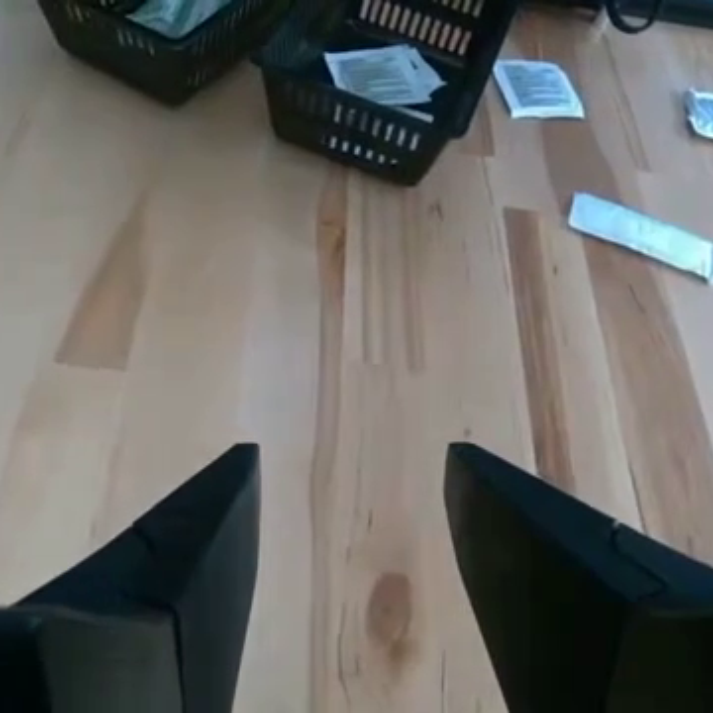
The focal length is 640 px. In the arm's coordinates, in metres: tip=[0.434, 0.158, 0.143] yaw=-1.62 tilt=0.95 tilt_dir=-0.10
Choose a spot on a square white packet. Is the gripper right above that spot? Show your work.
Square white packet: at (537, 90)
Going straight down, the gripper lands at: (301, 634)
Error right in the picture: about 0.154 m
Error up in the picture: about 0.332 m
Picture right, in the arm's axes = (cos(yaw), sin(yaw)) = (cos(-1.62), sin(-1.62)) = (-0.049, -0.999)
Picture up, in the arm's axes = (-sin(yaw), cos(yaw)) = (0.999, -0.049)
Move = error right * picture right + error up * picture up = 0.154 * (-0.049, -0.999) + 0.332 * (0.999, -0.049) = (0.324, -0.170) m
Target = tip + move = (0.434, 0.158) + (0.324, -0.170) = (0.758, -0.012) m
Length of the move = sqrt(0.324^2 + (-0.170)^2) = 0.366 m
Lined up (within 0.02 m)? 0.366 >= 0.02, so no
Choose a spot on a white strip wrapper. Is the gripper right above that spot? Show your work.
White strip wrapper: at (609, 220)
Going straight down, the gripper lands at: (301, 634)
Error right in the picture: about 0.176 m
Error up in the picture: about 0.222 m
Picture right, in the arm's axes = (cos(yaw), sin(yaw)) = (cos(-1.62), sin(-1.62)) = (-0.049, -0.999)
Picture up, in the arm's axes = (-sin(yaw), cos(yaw)) = (0.999, -0.049)
Move = error right * picture right + error up * picture up = 0.176 * (-0.049, -0.999) + 0.222 * (0.999, -0.049) = (0.213, -0.187) m
Target = tip + move = (0.434, 0.158) + (0.213, -0.187) = (0.647, -0.029) m
Length of the move = sqrt(0.213^2 + (-0.187)^2) = 0.283 m
Lined up (within 0.02 m)? 0.283 >= 0.02, so no
